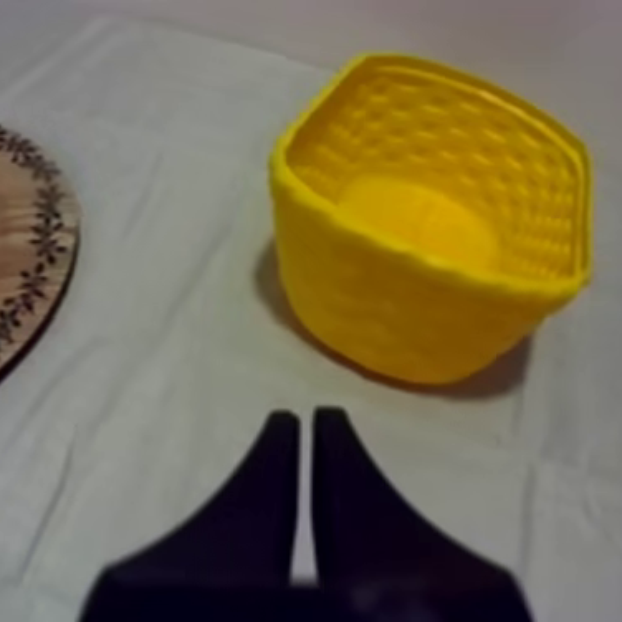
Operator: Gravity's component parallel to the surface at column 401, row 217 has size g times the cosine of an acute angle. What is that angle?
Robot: 85 deg
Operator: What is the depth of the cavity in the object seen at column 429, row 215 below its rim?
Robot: 4.2 in
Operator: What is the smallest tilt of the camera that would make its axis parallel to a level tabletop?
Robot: 48 deg
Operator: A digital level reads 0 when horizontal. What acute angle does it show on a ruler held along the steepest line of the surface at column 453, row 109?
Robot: 84 deg
